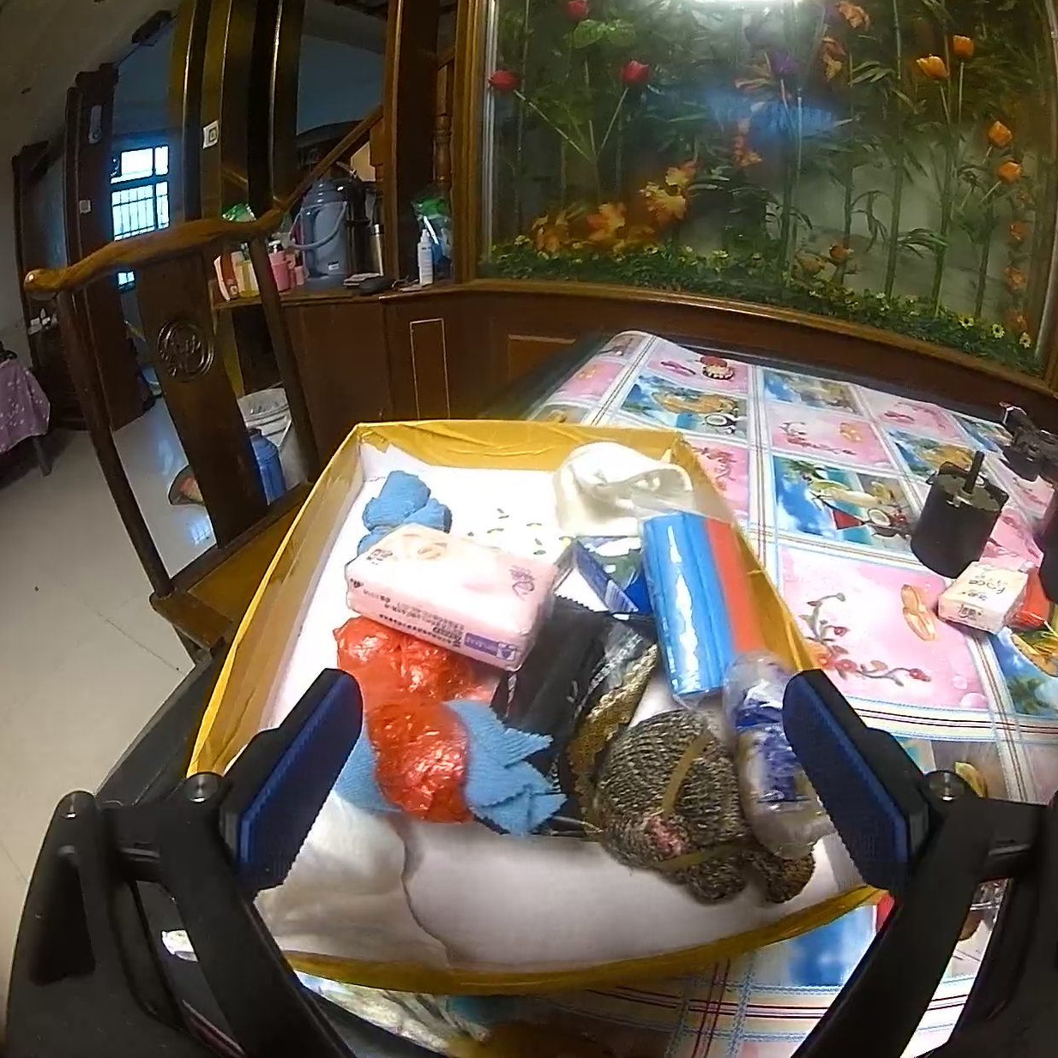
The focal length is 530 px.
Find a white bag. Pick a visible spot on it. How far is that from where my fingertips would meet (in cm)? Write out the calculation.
Where the fingertips would meet: at (572, 657), depth ≈ 13.1 cm
White bag: at (618, 476), depth ≈ 27.5 cm
Ahead = object depth − fingertip depth = 27.5 − 13.1 = 14.4 cm
Right of the fingertips ≈ 2.4 cm
Down from the fingertips ≈ -5.8 cm
Straight-line distance = √(ahead² + right² + down²) = √(14.4² + 2.4² + (-5.8)²) = 15.7 cm
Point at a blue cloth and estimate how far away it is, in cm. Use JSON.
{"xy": [507, 759], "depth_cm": 13.4}
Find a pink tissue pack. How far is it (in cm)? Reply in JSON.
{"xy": [447, 587], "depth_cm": 19.5}
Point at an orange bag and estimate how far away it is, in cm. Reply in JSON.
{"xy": [412, 716], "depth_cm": 14.0}
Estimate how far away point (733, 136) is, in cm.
107.8
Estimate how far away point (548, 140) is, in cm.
122.3
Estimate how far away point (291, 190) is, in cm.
164.1
